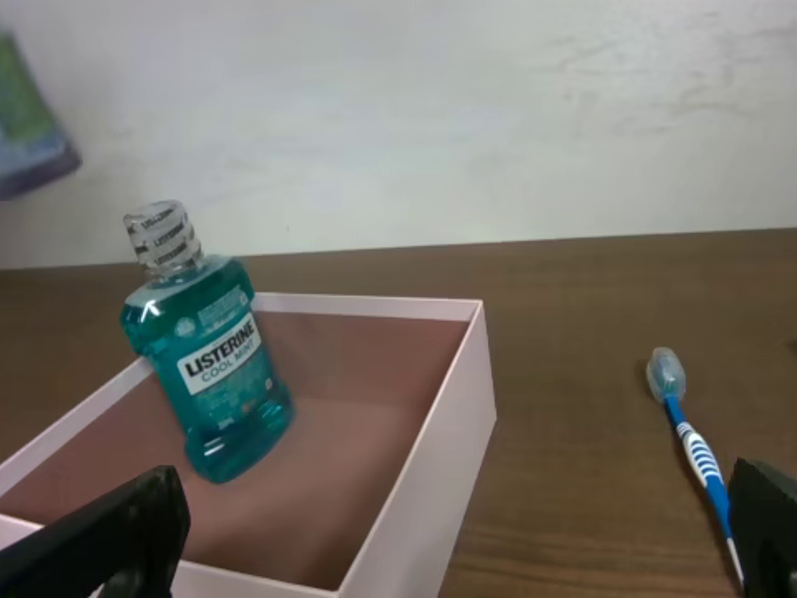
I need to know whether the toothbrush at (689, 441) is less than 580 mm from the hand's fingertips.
Yep.
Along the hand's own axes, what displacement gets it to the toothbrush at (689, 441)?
Right by 141 mm, down by 133 mm, forward by 177 mm.
